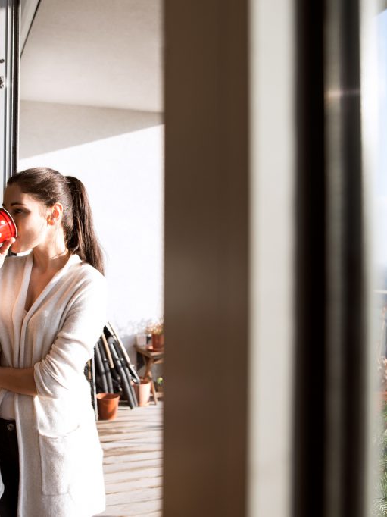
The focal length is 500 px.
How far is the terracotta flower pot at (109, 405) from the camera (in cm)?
395.1
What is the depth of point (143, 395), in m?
4.38
